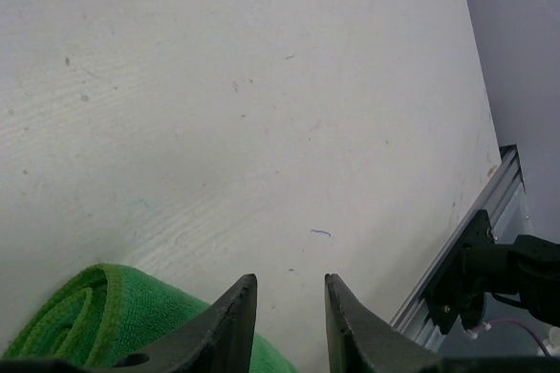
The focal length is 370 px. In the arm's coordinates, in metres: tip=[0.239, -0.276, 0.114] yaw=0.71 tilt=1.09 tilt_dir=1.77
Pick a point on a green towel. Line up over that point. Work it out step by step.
Green towel: at (113, 309)
Where the gripper would land: (175, 261)
Offset right in the image: about -0.050 m
Offset up in the image: about -0.014 m
Image right, in the arm's axes = (cos(yaw), sin(yaw)) = (cos(0.71), sin(0.71)) = (0.758, 0.652)
Image up, in the arm's axes = (-sin(yaw), cos(yaw)) = (-0.652, 0.758)
Move = offset right * image right + offset up * image up = -0.050 * (0.758, 0.652) + (-0.014) * (-0.652, 0.758) = (-0.029, -0.043) m
New position = tip + move = (0.239, -0.276) + (-0.029, -0.043) = (0.210, -0.319) m
Distance to move = sqrt((-0.029)^2 + (-0.043)^2) = 0.052 m
Lined up before moving (within 0.02 m)? 0.052 >= 0.02, so no
